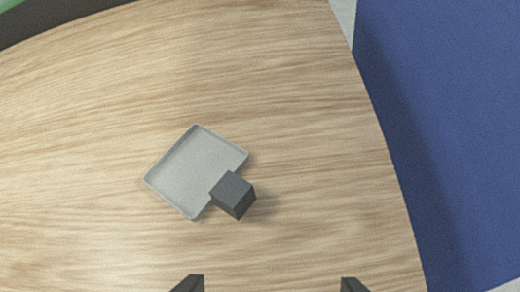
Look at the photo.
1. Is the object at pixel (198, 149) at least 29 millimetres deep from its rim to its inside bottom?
No.
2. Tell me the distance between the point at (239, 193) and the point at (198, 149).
Approximately 154 millimetres.
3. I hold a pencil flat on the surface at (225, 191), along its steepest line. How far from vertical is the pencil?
Approximately 90°.
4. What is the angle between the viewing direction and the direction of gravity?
Approximately 36°.
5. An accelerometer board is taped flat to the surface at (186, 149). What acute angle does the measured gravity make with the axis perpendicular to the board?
Approximately 0°.
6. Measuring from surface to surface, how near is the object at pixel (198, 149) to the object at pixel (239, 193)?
Approximately 7 millimetres.
